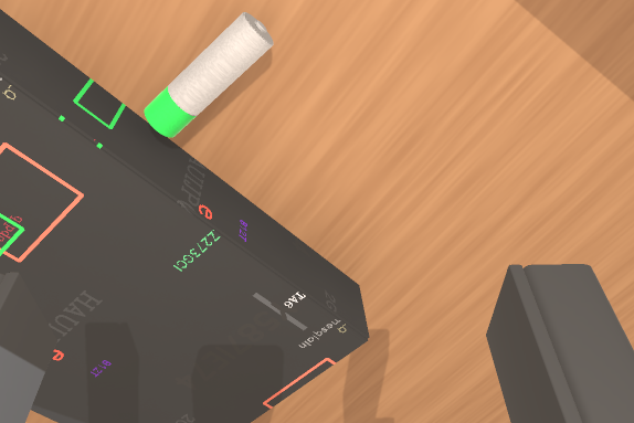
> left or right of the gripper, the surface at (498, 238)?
right
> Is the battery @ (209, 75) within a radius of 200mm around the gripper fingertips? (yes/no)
yes
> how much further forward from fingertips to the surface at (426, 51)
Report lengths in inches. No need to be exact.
4in
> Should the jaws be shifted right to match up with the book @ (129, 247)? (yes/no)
no
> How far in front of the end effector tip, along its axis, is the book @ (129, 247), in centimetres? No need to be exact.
6cm
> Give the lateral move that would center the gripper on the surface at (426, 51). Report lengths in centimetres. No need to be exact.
5cm right
